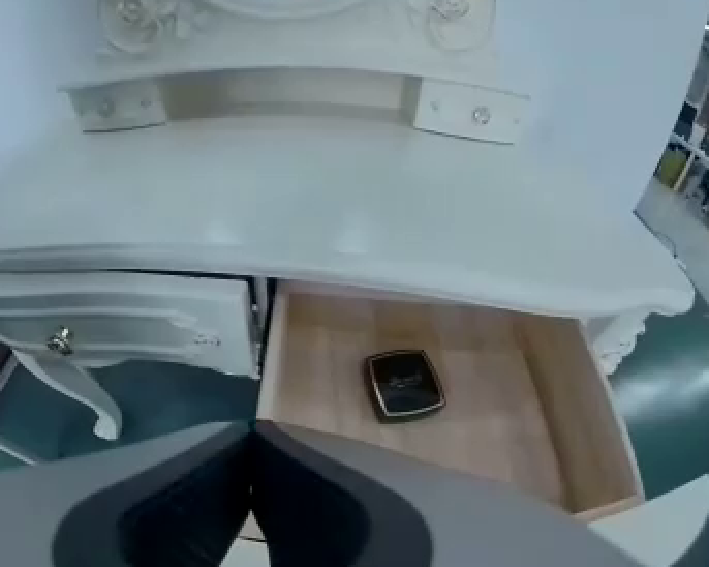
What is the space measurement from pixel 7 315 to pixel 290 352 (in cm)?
32.2

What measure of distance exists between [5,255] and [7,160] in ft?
1.058

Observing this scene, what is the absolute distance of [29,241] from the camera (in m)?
0.193

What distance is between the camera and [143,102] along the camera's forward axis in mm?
363

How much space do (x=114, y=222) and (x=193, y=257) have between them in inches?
3.84

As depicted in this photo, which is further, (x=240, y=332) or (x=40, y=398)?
(x=40, y=398)

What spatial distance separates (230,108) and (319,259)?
1.287 ft

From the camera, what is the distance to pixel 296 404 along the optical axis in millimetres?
287

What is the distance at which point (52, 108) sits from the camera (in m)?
0.435

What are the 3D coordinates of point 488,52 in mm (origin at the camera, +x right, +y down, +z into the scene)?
(253, -383, 474)

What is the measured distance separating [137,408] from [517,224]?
102.8 cm

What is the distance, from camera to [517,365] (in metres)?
0.374

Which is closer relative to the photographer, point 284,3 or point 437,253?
point 437,253

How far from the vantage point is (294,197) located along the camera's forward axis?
0.292 meters

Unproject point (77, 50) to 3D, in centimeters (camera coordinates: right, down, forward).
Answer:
(-51.5, -48.5, 37.0)

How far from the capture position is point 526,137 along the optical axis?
52.7cm

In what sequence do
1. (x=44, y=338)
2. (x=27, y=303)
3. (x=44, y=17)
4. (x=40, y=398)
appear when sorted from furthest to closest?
(x=40, y=398), (x=44, y=17), (x=44, y=338), (x=27, y=303)

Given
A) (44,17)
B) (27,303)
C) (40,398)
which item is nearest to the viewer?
(27,303)

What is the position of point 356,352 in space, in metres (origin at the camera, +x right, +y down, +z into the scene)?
(0.004, 0.075, 0.344)

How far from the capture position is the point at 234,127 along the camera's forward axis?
1.315 feet

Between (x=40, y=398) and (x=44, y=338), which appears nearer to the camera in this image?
(x=44, y=338)

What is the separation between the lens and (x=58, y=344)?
0.749ft

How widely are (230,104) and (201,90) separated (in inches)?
2.31
